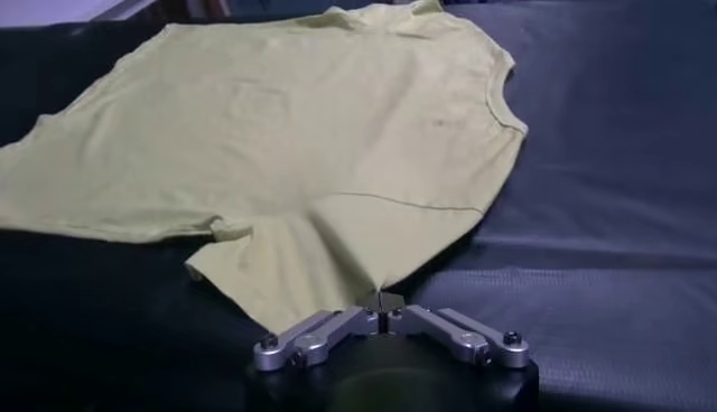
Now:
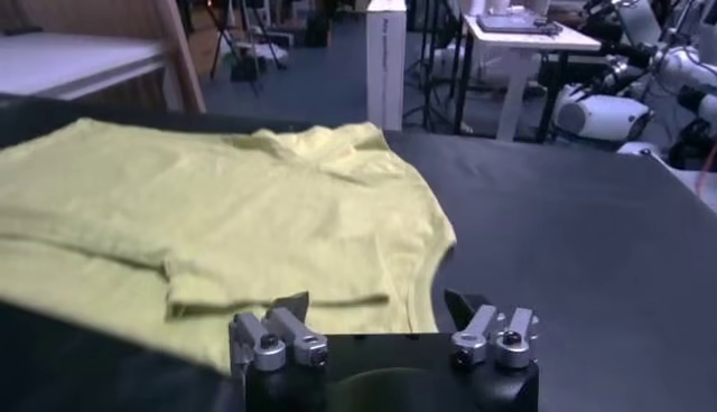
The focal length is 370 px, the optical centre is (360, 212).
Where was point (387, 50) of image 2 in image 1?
out of view
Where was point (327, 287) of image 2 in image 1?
[422, 106]
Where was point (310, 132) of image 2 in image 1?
[370, 7]
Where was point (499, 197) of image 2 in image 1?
[551, 32]
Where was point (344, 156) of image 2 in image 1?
[406, 20]
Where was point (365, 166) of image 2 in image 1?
[426, 25]
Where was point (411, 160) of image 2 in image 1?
[468, 15]
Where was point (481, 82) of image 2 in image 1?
out of view
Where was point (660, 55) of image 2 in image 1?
out of view
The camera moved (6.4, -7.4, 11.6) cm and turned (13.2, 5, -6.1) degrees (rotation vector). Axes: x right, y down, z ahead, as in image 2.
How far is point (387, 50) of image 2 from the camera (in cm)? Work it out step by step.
In image 1: out of view, so can't triangulate
Depth ~ 110.7 cm
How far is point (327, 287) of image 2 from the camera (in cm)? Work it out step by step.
In image 1: (422, 106)
Lens distortion: small
Corrected for the turn = (422, 106) rotated by (-13.2, -5, 6.1) degrees = (393, 200)
Parallax in y = 200 - 287 = -87 px
Pixels from centre = 200 - 212 = -12 px
Depth = (focal length * move down - pixels from centre * move ahead) / parallax = (370 * (-7.4) - (-12) * 11.6) / (-87) = (-2738 - (-139.2)) / (-87) = -2598.8 / (-87) = 29.9 cm
